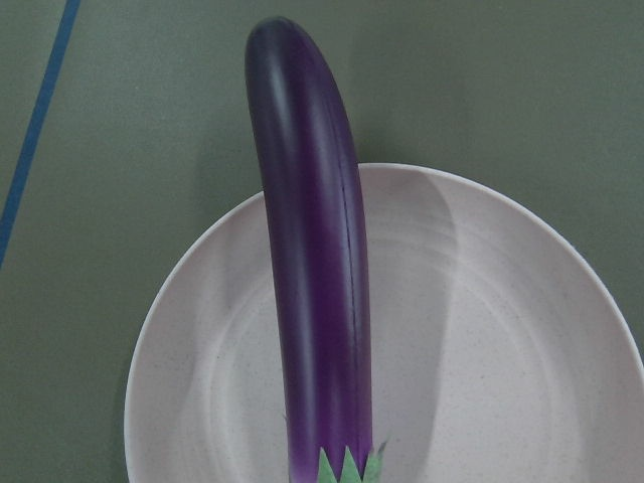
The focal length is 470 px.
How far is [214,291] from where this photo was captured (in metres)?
0.237

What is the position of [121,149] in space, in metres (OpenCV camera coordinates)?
(-0.121, -0.057, 0.282)

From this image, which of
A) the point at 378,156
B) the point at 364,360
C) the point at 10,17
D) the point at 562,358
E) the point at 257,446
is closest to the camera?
the point at 364,360

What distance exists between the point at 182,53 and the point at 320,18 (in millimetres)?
87

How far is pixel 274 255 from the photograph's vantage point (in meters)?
0.193

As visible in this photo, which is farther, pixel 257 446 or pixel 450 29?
pixel 450 29

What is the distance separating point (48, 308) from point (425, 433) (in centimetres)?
22.0

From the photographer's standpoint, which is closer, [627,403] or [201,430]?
[627,403]

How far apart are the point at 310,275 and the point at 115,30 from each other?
8.95 inches

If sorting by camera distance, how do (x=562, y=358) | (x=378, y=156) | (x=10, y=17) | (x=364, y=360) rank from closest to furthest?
(x=364, y=360) → (x=562, y=358) → (x=378, y=156) → (x=10, y=17)

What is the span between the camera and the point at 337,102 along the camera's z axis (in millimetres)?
191

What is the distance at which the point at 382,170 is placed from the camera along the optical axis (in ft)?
0.727

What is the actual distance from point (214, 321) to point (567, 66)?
227 mm

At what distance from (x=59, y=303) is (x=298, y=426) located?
0.560ft

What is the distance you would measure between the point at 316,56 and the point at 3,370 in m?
0.249

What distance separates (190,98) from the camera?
0.917 feet

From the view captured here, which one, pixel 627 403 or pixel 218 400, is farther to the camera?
pixel 218 400

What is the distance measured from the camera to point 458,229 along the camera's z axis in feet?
0.745

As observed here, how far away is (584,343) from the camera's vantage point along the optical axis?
0.205 metres

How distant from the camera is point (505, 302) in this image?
0.223 m

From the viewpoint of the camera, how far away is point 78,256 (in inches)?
10.81

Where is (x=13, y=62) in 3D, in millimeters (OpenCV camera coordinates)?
(-204, -120, 306)

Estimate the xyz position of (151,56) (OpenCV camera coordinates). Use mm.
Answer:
(-106, -116, 289)
